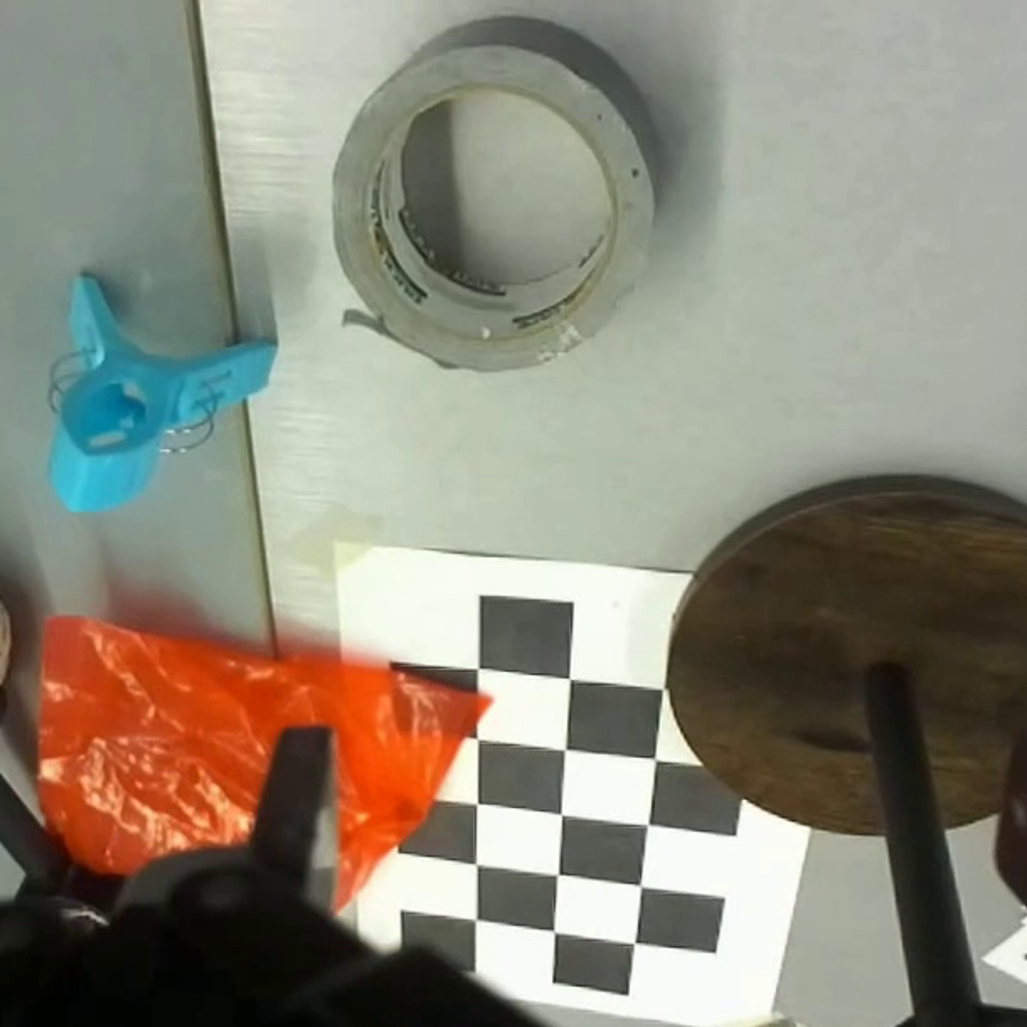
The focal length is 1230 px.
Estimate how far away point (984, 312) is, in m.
0.422
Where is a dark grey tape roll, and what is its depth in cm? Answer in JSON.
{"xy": [482, 325], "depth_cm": 42.1}
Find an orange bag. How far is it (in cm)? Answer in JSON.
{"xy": [169, 713], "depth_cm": 56.2}
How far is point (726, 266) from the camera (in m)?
0.431
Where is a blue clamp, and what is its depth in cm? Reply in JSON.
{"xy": [138, 398], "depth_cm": 42.6}
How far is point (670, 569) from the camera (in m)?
0.500
